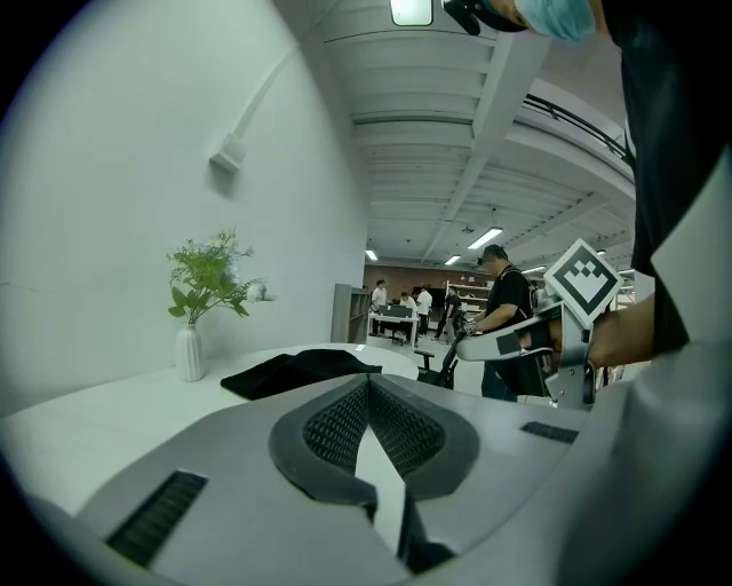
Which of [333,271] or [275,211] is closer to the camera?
[275,211]

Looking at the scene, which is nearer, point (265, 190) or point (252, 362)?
point (252, 362)

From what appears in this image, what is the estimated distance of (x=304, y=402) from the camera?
0.072m

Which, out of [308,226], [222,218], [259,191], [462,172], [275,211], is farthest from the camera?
[462,172]

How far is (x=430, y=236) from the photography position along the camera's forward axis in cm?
401.2

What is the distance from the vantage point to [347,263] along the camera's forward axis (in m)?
1.574

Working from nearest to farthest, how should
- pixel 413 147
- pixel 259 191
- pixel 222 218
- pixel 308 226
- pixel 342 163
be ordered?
pixel 222 218, pixel 259 191, pixel 308 226, pixel 342 163, pixel 413 147

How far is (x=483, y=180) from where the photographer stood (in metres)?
1.954

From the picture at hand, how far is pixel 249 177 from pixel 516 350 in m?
0.765

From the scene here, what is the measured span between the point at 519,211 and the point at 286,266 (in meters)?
3.779

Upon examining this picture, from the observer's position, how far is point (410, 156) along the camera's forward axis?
1785 mm

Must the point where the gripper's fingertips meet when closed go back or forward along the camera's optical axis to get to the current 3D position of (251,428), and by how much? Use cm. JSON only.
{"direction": "back", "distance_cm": 6.1}

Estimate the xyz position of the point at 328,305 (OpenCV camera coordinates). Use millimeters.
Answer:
(-279, 100, 1251)

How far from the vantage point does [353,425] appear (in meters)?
0.087

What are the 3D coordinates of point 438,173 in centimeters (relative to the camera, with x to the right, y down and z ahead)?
(97.9, -161.5, 200.4)

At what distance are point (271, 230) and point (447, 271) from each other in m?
4.834

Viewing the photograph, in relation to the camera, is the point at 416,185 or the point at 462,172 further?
the point at 416,185

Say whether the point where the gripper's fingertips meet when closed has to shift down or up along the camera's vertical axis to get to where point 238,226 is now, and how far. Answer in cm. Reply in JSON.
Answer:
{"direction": "up", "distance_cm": 26.2}

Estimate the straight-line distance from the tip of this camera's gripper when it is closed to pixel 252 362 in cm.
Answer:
49.3

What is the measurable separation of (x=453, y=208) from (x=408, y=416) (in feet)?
10.702

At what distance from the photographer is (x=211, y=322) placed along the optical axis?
0.398 metres

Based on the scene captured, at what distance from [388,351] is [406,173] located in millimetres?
2409

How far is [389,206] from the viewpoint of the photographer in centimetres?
304.4

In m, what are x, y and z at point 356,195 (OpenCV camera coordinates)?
(-0.108, -0.979, 1.626)

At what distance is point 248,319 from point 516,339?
2.303 ft

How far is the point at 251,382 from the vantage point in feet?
1.027

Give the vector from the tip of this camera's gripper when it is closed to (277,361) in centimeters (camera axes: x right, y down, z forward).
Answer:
(-26.2, 14.5, 33.1)
